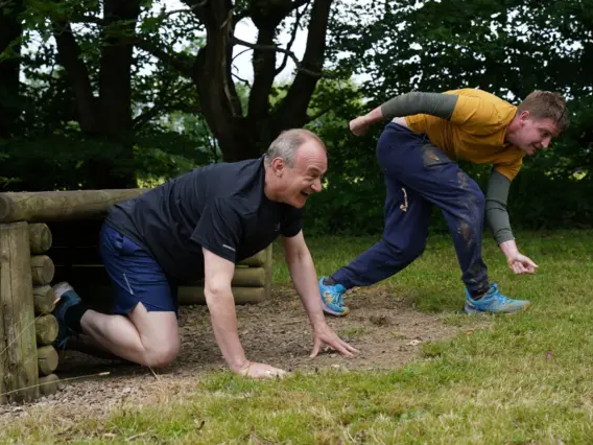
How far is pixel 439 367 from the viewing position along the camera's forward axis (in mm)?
4663

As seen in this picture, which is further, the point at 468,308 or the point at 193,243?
the point at 468,308

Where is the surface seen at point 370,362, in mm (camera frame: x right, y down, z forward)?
(396, 755, 4925)

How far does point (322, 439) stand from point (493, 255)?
6.26 metres

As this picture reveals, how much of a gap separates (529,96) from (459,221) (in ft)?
3.08

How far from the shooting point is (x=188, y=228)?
193 inches

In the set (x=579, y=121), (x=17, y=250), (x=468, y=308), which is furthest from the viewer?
(x=579, y=121)

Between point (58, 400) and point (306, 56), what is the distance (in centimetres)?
887

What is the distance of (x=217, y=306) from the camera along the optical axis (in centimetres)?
452

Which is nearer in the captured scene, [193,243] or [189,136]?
[193,243]

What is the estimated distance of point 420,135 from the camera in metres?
6.32

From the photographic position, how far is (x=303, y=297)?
16.9 ft

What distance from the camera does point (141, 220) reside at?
16.7ft

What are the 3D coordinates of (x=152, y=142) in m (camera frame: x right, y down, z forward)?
(-1.87, -1.04, 11.96)

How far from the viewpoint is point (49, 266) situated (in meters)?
4.65

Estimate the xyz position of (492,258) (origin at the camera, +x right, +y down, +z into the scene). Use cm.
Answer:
(197, 36, 924)

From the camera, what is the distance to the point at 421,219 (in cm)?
655

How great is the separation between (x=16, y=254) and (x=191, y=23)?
924 cm

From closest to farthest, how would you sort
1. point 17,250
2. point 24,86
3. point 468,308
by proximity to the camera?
point 17,250 → point 468,308 → point 24,86

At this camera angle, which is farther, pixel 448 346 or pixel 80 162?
pixel 80 162

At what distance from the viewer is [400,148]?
630 cm

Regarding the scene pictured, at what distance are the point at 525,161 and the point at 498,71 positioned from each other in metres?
1.31

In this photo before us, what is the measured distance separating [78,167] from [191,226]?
27.1ft
